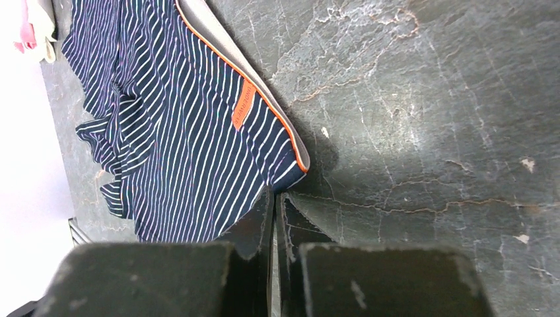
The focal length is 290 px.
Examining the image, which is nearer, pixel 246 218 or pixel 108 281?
pixel 108 281

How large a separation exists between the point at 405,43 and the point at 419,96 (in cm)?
2.0

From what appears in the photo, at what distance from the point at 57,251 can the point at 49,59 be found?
0.449 meters

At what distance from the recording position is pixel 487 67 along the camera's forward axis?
8.7 cm

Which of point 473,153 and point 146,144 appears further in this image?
point 146,144

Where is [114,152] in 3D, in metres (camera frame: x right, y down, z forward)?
(-0.181, -0.007, 0.313)

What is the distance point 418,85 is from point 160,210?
0.249 metres

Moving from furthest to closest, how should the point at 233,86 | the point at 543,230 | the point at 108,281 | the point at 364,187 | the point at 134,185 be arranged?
1. the point at 134,185
2. the point at 233,86
3. the point at 364,187
4. the point at 543,230
5. the point at 108,281

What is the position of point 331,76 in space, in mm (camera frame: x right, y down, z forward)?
(23, -36, 124)

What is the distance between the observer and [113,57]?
27.9 centimetres

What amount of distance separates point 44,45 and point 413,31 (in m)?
0.534

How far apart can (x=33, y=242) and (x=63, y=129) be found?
294mm

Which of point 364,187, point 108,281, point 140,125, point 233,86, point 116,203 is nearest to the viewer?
point 108,281

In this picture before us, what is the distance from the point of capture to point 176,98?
8.28 inches

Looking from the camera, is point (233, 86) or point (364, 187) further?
point (233, 86)

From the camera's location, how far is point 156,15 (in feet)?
0.679

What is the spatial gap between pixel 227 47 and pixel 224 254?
0.490 ft

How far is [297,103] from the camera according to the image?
0.459ft

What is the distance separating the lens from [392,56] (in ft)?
0.346

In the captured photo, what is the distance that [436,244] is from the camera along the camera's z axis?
0.354 ft

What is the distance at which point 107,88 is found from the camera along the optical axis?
30.1 cm

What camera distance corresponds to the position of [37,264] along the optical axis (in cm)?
62.6

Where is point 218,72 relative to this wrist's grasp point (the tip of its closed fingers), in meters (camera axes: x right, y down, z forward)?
(-0.034, -0.068, 0.020)

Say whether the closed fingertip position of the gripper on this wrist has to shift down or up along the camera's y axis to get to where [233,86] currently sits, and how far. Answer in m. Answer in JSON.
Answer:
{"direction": "up", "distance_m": 0.059}

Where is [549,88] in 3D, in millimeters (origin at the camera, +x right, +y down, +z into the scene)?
(75, -20, 79)

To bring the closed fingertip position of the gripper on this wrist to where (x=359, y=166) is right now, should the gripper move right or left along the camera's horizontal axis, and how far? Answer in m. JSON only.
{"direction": "right", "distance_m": 0.037}

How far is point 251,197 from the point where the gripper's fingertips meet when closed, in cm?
2.8
